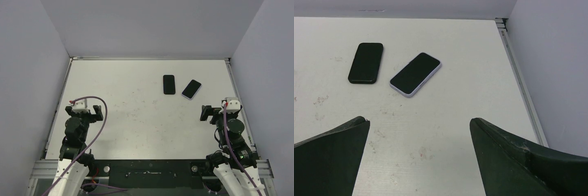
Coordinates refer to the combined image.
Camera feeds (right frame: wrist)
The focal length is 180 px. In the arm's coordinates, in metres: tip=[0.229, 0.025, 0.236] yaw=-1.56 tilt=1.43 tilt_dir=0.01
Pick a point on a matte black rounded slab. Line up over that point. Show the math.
Matte black rounded slab: pixel (366, 62)
Where the gripper would land: (419, 171)
Offset right in the picture ≈ -0.152 m
Offset up in the picture ≈ 0.287 m
Picture right, in the arm's axes = (cos(yaw), sin(yaw)) = (cos(-1.56), sin(-1.56)) = (0.011, -1.000)
Picture up, in the arm's axes = (-sin(yaw), cos(yaw)) = (1.000, 0.011)
Move = offset right × picture right + offset up × picture up = -0.152 × (0.011, -1.000) + 0.287 × (1.000, 0.011) = (0.285, 0.155) m
New position = tip + move = (0.229, 0.025) + (0.285, 0.155) = (0.514, 0.180) m
Distance to move = √(0.285² + 0.155²) = 0.324 m
Lined up already (within 0.02 m)? 0.324 ≥ 0.02, so no
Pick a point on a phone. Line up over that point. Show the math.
Phone: pixel (416, 73)
Where the gripper would land: (419, 171)
Offset right in the picture ≈ -0.010 m
Offset up in the picture ≈ 0.245 m
Picture right, in the arm's axes = (cos(yaw), sin(yaw)) = (cos(-1.56), sin(-1.56)) = (0.011, -1.000)
Picture up, in the arm's axes = (-sin(yaw), cos(yaw)) = (1.000, 0.011)
Move = offset right × picture right + offset up × picture up = -0.010 × (0.011, -1.000) + 0.245 × (1.000, 0.011) = (0.245, 0.013) m
New position = tip + move = (0.229, 0.025) + (0.245, 0.013) = (0.474, 0.038) m
Distance to move = √(0.245² + 0.013²) = 0.245 m
Lined up already (within 0.02 m)? 0.245 ≥ 0.02, so no
